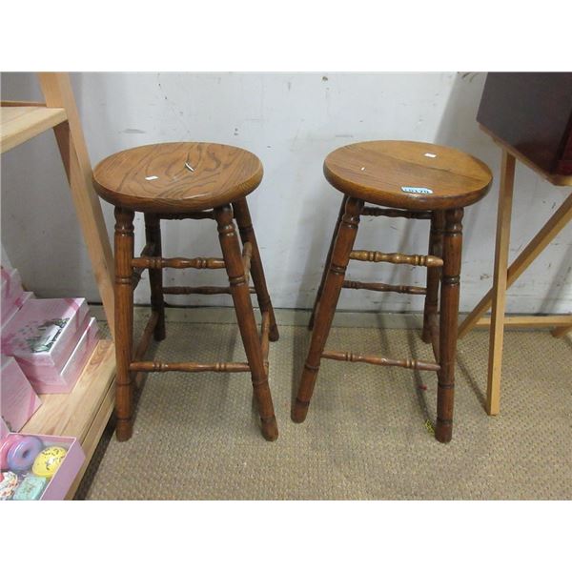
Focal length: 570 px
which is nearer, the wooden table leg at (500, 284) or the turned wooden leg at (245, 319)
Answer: turned wooden leg
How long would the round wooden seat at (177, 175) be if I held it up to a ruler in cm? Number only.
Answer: 30.6
